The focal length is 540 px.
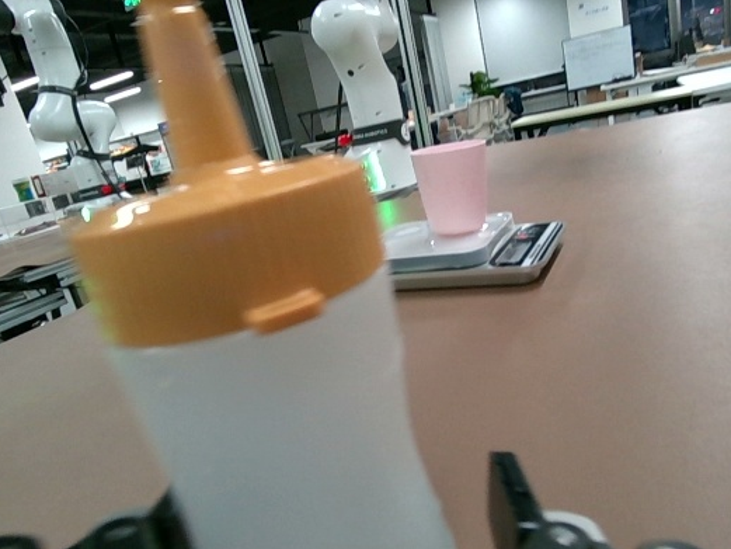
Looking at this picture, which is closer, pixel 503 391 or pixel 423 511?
pixel 423 511

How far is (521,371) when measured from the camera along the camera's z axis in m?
0.326

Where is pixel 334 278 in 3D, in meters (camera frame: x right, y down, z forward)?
(-0.005, 0.001, 0.089)

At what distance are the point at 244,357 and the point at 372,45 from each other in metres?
1.111

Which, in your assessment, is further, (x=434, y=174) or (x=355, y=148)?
(x=355, y=148)

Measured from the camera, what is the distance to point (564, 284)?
1.459 feet

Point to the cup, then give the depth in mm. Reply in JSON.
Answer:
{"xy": [451, 186], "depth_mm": 508}

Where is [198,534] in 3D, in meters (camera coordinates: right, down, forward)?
(-0.030, 0.048, 0.101)

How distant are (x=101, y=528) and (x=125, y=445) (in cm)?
27.1

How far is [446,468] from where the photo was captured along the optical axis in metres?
0.257

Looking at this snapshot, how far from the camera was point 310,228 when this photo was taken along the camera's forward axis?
0.086m

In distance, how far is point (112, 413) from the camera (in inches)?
16.15

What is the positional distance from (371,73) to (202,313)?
1.112m

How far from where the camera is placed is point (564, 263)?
0.495 metres

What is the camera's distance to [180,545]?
0.401 ft

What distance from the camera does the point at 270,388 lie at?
85mm

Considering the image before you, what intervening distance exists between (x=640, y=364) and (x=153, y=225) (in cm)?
29.6

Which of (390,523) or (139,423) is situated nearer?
(390,523)
